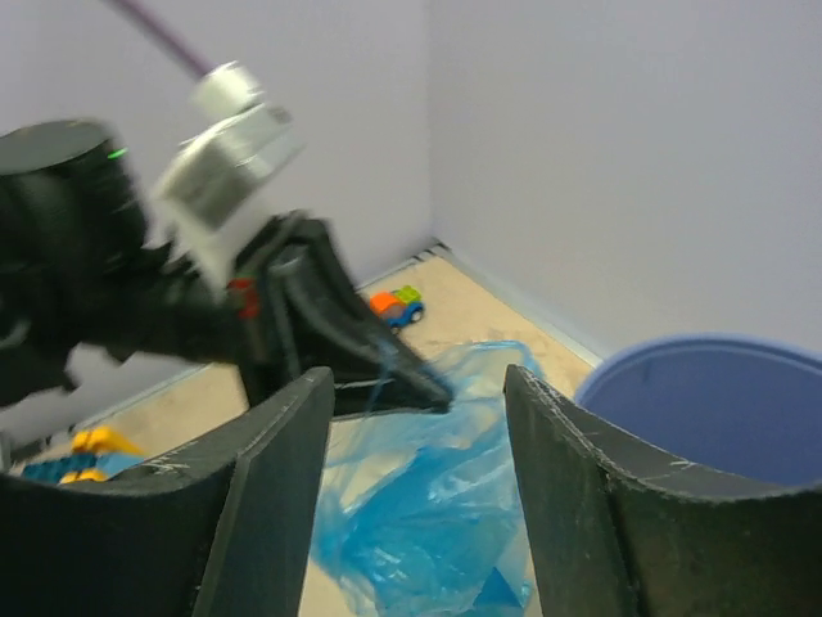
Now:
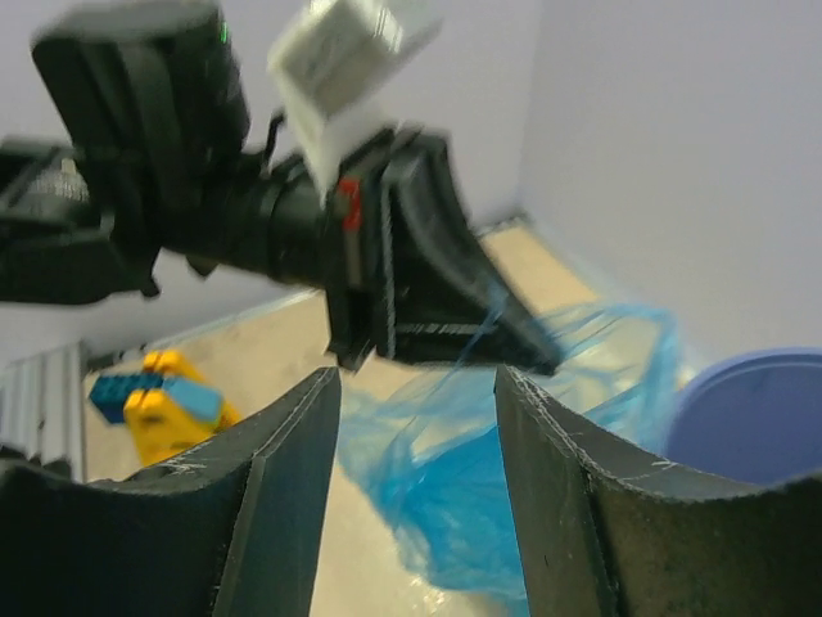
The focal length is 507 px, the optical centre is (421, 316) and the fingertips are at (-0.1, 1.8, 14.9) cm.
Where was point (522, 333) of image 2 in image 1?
[415, 379]
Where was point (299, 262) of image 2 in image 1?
[209, 345]
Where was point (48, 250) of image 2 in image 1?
out of view
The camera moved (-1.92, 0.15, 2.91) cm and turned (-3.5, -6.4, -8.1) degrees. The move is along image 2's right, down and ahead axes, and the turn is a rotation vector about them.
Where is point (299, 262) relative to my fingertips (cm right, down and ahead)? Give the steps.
Same point in image 1: (209, 345)
Lens distortion: too large to triangulate
Depth by eye ≈ 22.8 cm
Right of the camera = (x - centre x) · depth / focal length = (299 - 421) · 22.8 / 507 = -5.5 cm
Down from the camera = (y - centre y) · depth / focal length = (262 - 316) · 22.8 / 507 = -2.4 cm
Offset = (right, down, depth) - fingertips = (-5.5, -2.4, 22.8) - (-0.1, 1.8, 14.9) = (-5.4, -4.2, 7.9) cm
Is that point where the fingertips would close? no
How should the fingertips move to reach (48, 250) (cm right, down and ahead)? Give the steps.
Same point in image 1: out of view, so can't triangulate
Depth by eye ≈ 22.3 cm
Right of the camera ≈ -16.7 cm
Down from the camera ≈ -3.0 cm
Offset = (right, down, depth) - fingertips = (-16.7, -3.0, 22.3) - (-0.1, 1.8, 14.9) = (-16.6, -4.8, 7.4) cm
Is that point where the fingertips would close? no
